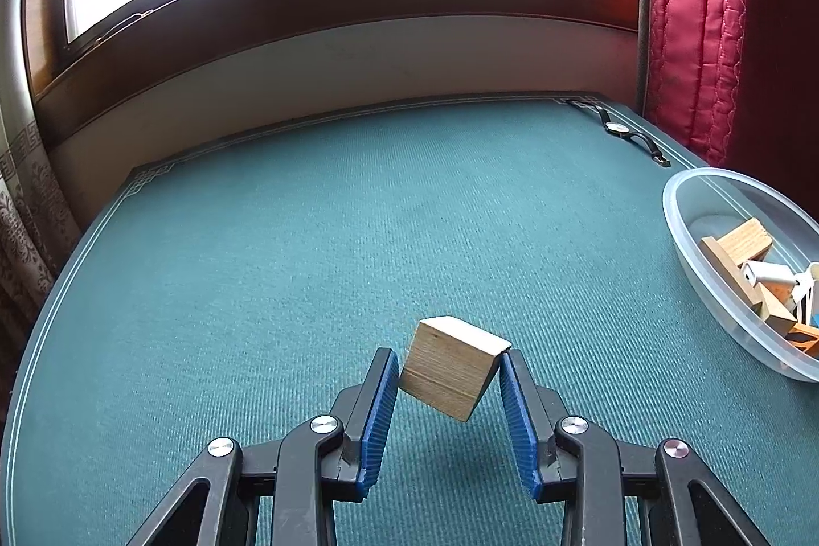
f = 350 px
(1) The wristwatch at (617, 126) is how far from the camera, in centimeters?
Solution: 37.5 centimeters or so.
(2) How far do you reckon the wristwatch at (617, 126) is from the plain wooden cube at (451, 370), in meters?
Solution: That's roughly 0.395 meters.
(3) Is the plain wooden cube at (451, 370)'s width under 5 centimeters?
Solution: Yep.
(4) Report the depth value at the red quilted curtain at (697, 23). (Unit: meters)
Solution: 0.269 meters.
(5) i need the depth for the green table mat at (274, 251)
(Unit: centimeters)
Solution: 22.9 centimeters, roughly.
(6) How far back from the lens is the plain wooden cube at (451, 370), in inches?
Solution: 4.5 inches or so.
